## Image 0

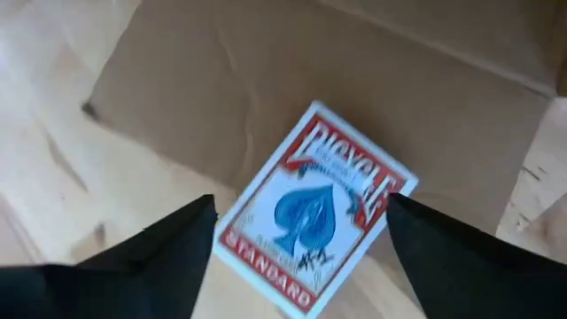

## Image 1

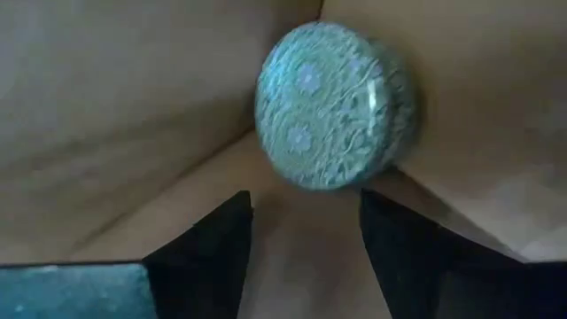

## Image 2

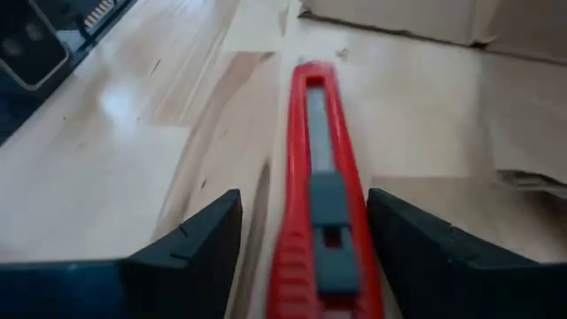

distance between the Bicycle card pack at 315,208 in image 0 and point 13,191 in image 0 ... 18.3 cm.
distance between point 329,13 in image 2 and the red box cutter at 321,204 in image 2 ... 16.6 cm.
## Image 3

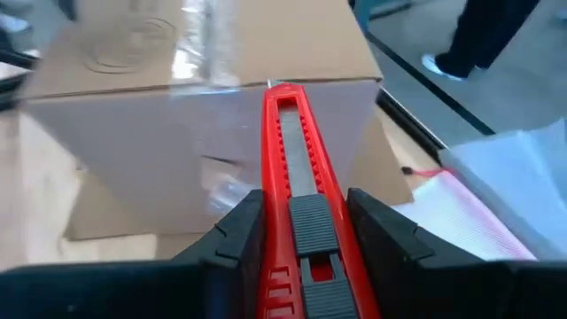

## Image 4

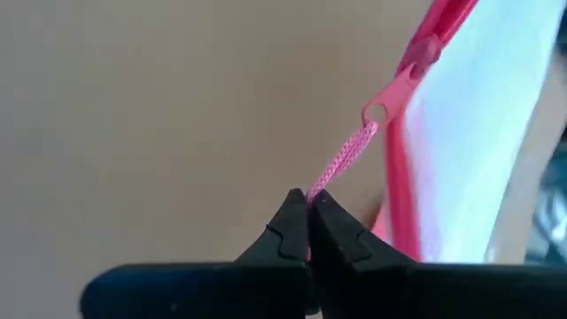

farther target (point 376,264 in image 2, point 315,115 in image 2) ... Point 315,115 in image 2.
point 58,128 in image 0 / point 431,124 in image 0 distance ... 23.0 cm.
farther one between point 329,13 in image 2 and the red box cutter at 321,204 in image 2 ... Point 329,13 in image 2.
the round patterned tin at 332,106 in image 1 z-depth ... 10.9 cm.
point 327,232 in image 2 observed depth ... 9.5 cm.
